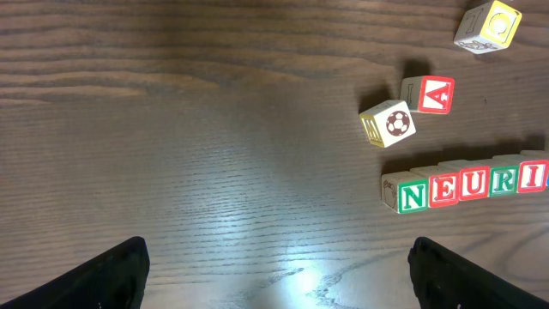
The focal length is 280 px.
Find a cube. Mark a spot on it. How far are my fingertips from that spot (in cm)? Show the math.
Where the fingertips would meet: pixel (273, 253), depth: about 9.5 cm
Cube: pixel (489, 25), depth: about 22.7 cm
Forward = object depth - fingertip depth = 22.7 - 9.5 = 13.2 cm
Right of the fingertips: about 17.6 cm
Down from the fingertips: about -14.1 cm
Distance = sqrt(forward^2 + right^2 + down^2) = sqrt(13.2^2 + 17.6^2 + (-14.1)^2) = 26.1 cm
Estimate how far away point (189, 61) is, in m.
0.232
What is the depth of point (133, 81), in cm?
22.9
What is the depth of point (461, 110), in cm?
27.0
